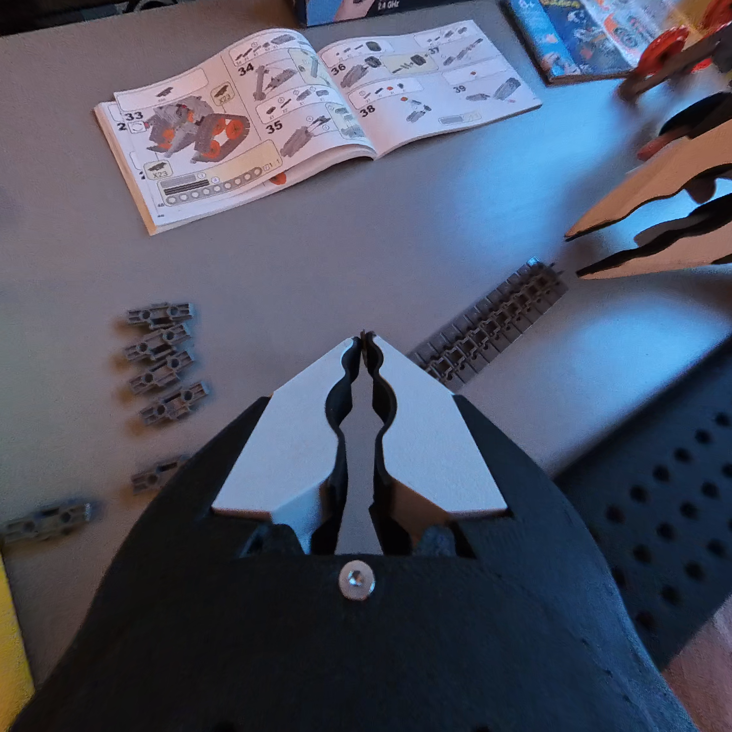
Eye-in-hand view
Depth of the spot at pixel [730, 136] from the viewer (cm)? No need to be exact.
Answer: 16
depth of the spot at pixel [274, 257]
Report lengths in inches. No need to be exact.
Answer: 9
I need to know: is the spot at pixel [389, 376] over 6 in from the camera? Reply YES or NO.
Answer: NO.
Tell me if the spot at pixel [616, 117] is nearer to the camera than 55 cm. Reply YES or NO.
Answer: YES.
